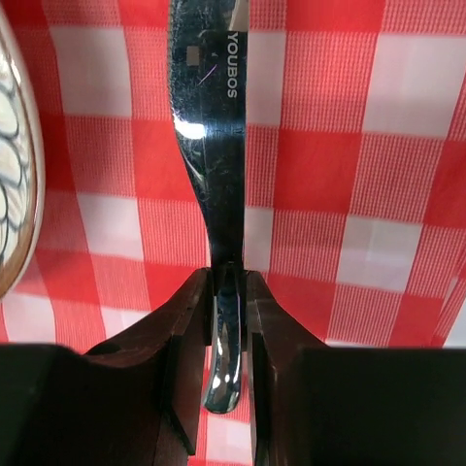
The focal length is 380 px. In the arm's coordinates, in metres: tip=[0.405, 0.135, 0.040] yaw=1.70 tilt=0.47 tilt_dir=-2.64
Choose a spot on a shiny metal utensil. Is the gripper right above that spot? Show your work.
Shiny metal utensil: pixel (207, 28)
Spot straight below the gripper: (227, 279)
Error right in the image ≈ 0.000 m
Error up in the image ≈ 0.087 m
Image right, in the arm's axes = (cos(yaw), sin(yaw)) = (cos(1.70), sin(1.70)) = (-0.129, 0.992)
Image up, in the arm's axes = (-sin(yaw), cos(yaw)) = (-0.992, -0.129)
Move = error right × image right + error up × image up = 0.000 × (-0.129, 0.992) + 0.087 × (-0.992, -0.129) = (-0.086, -0.011) m
Goal = tip + move = (0.405, 0.135) + (-0.086, -0.011) = (0.319, 0.124) m
Length of the move = √((-0.086)² + (-0.011)²) = 0.087 m
Lined up (within 0.02 m)? 0.087 ≥ 0.02, so no
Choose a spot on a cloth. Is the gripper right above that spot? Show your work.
Cloth: pixel (396, 111)
Spot straight below the gripper: (227, 279)
Error right in the image ≈ 0.056 m
Error up in the image ≈ 0.062 m
Image right, in the arm's axes = (cos(yaw), sin(yaw)) = (cos(1.70), sin(1.70)) = (-0.129, 0.992)
Image up, in the arm's axes = (-sin(yaw), cos(yaw)) = (-0.992, -0.129)
Move = error right × image right + error up × image up = 0.056 × (-0.129, 0.992) + 0.062 × (-0.992, -0.129) = (-0.069, 0.048) m
Goal = tip + move = (0.405, 0.135) + (-0.069, 0.048) = (0.336, 0.183) m
Length of the move = √((-0.069)² + 0.048²) = 0.084 m
Lined up (within 0.02 m)? 0.084 ≥ 0.02, so no
